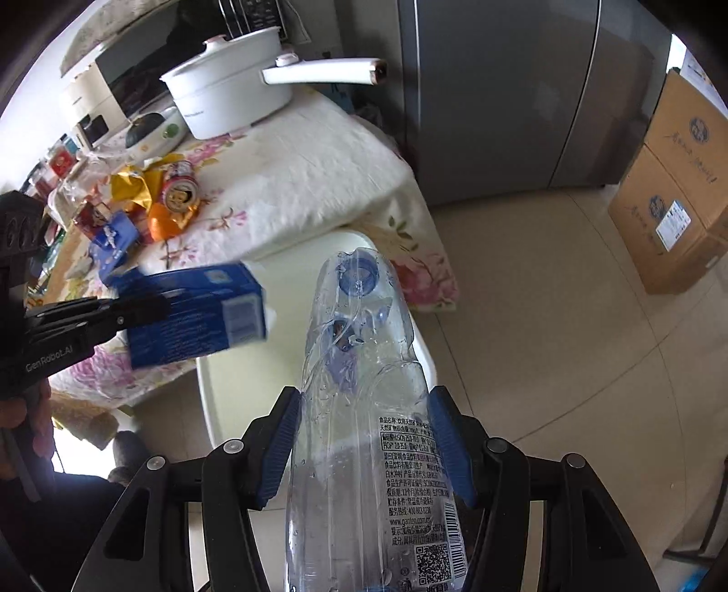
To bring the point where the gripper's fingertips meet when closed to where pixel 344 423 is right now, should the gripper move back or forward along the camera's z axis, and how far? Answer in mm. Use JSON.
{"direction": "back", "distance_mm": 35}

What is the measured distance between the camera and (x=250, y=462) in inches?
2.73

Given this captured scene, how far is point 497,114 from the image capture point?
379mm

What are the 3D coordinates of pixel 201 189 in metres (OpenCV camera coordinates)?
(-0.233, -0.186, 0.316)

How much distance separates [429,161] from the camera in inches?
18.46

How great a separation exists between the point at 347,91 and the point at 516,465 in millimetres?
1042

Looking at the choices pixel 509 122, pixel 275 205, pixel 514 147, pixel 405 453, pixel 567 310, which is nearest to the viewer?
pixel 405 453

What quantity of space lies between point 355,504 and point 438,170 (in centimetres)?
57.1

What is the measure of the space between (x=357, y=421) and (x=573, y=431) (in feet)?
1.816

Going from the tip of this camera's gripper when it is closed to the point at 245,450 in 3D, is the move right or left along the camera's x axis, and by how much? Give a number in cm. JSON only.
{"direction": "left", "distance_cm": 3.7}

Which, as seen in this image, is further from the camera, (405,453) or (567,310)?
(567,310)

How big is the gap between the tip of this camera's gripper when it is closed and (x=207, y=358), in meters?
0.226

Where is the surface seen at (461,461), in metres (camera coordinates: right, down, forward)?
(0.029, 0.043, 0.074)

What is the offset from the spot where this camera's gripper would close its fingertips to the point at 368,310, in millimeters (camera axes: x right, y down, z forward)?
(0, -41, 3)

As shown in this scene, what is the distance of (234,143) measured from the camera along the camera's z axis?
14.41 inches

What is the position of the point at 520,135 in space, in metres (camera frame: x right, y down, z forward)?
(0.325, -0.391, 0.428)

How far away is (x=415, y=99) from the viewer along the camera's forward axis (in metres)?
0.359

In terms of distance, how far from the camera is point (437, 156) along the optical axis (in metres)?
0.460

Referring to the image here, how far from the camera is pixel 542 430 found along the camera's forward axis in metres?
0.425

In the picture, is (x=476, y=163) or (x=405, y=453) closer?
(x=405, y=453)

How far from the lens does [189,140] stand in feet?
1.366

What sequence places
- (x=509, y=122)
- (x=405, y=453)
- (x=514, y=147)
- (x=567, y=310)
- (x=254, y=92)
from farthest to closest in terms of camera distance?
(x=567, y=310) > (x=514, y=147) > (x=509, y=122) > (x=254, y=92) > (x=405, y=453)

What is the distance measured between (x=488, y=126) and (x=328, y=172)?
0.367m

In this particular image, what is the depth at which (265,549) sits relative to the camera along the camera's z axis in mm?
388

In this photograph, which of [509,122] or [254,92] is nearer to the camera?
[254,92]

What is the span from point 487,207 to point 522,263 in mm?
181

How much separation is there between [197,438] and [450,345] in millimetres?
555
